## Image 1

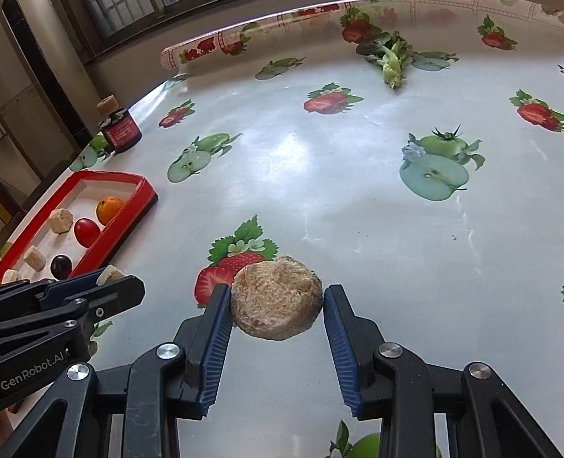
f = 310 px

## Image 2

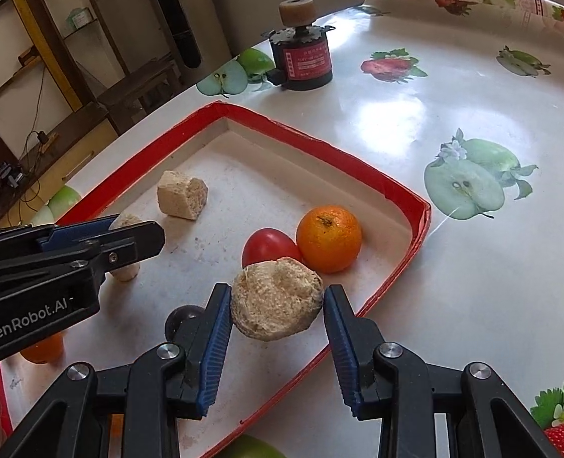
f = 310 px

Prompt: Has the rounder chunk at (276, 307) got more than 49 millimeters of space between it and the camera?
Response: yes

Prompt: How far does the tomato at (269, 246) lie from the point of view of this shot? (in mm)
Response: 157 millimeters

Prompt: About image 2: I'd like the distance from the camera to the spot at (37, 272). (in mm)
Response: 77 millimeters

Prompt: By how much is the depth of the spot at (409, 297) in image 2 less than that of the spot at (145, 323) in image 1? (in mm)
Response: 64 millimeters

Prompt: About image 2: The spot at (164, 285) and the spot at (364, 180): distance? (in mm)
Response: 139 millimeters

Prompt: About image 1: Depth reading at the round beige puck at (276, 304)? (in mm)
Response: 111 millimeters

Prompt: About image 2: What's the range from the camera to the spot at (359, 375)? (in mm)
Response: 73 millimeters

